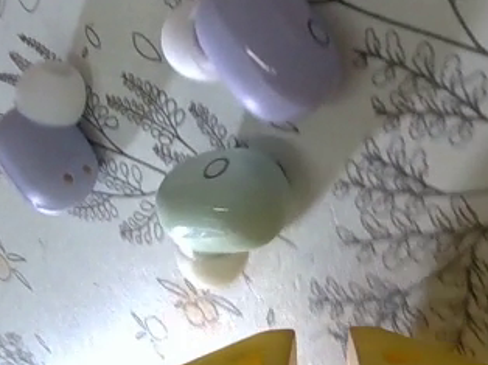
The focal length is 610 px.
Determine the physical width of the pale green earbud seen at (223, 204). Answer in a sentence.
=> The pale green earbud seen at (223, 204) measures 2.0 centimeters across.
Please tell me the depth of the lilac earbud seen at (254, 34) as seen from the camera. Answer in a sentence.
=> The distance between the camera and the lilac earbud seen at (254, 34) comes out to 7.6 centimeters.
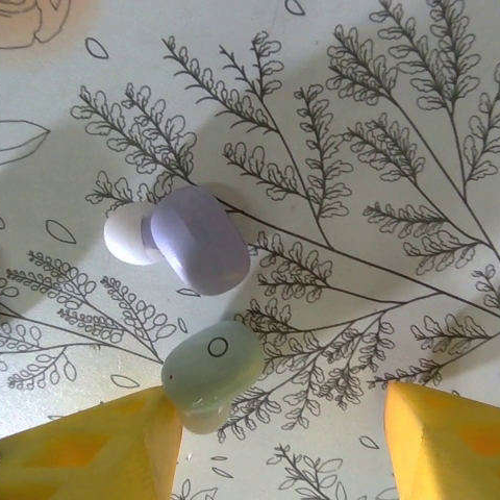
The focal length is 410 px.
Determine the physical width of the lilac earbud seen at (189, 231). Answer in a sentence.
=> The lilac earbud seen at (189, 231) measures 1.5 centimeters across.
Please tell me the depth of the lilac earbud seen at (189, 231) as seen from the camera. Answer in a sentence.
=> The distance between the camera and the lilac earbud seen at (189, 231) comes out to 7.2 centimeters.
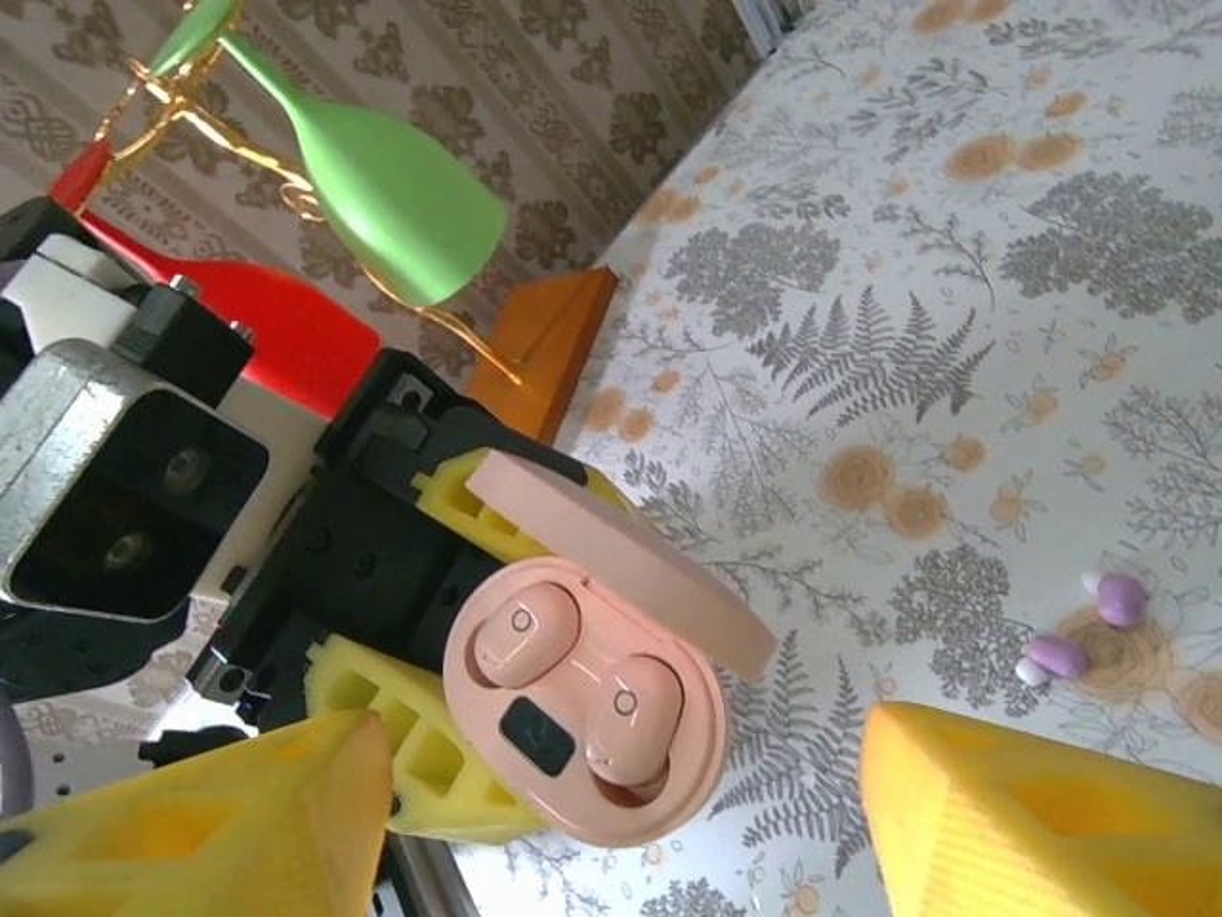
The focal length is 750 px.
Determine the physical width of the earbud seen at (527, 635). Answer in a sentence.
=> The earbud seen at (527, 635) measures 1.5 centimeters across.
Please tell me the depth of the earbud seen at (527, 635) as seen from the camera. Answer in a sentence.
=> The distance between the camera and the earbud seen at (527, 635) comes out to 13.6 centimeters.
